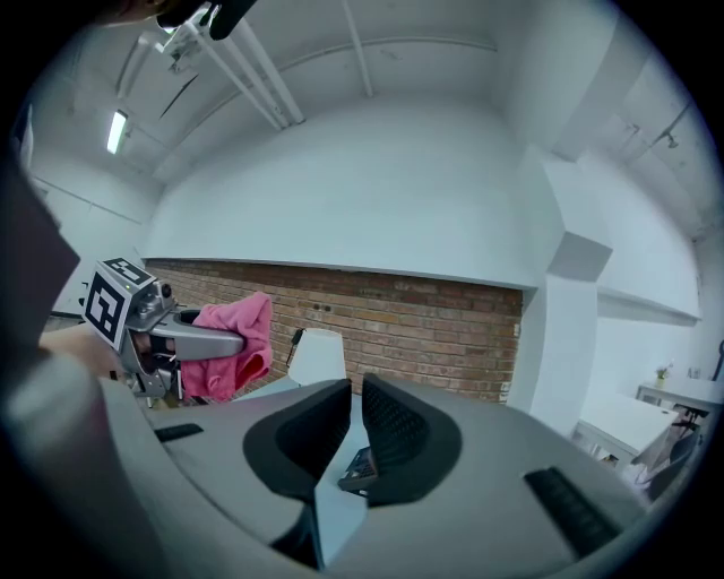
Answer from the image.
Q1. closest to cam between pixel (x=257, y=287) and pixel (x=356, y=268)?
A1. Pixel (x=356, y=268)

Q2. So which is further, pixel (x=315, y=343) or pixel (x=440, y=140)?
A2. Pixel (x=440, y=140)

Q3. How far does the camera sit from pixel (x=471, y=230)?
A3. 675 mm

